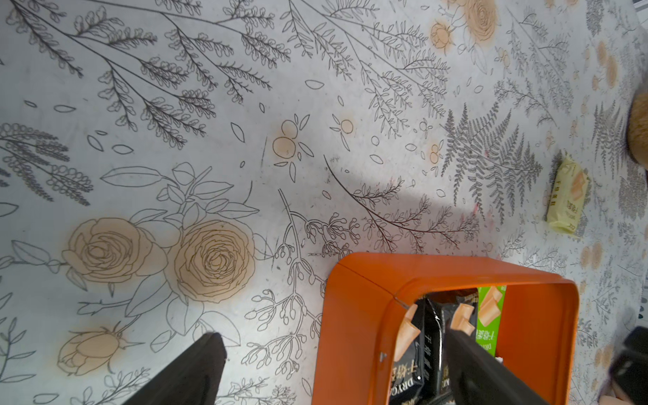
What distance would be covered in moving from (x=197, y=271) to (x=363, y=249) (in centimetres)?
9.8

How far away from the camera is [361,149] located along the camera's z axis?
0.153m

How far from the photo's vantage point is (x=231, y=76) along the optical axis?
118 millimetres

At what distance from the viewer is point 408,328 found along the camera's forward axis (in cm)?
13.4

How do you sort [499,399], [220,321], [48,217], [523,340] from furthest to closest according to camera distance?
[523,340] → [220,321] → [48,217] → [499,399]

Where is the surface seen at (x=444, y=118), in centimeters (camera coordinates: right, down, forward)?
(9.4, -6.1, 18.4)

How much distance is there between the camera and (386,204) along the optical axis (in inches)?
6.48

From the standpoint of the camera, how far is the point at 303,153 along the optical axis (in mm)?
136

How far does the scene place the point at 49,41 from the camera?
0.091 metres

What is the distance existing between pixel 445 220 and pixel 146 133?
0.200 meters

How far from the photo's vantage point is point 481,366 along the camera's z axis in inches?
2.80

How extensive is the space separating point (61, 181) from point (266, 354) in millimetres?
118

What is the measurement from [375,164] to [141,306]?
5.68 inches

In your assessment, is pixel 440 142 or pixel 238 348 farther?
pixel 440 142

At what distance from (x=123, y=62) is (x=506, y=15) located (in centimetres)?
28.8

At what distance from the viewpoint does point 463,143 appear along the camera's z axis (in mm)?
195

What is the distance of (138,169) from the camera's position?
0.104 meters

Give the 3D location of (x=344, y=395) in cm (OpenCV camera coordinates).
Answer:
(1.0, 9.2, 12.0)

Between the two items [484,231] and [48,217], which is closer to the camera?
[48,217]

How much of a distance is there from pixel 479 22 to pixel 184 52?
223mm

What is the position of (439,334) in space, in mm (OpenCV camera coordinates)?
(72, 76, 145)

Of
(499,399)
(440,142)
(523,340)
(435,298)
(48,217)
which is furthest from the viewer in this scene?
(523,340)
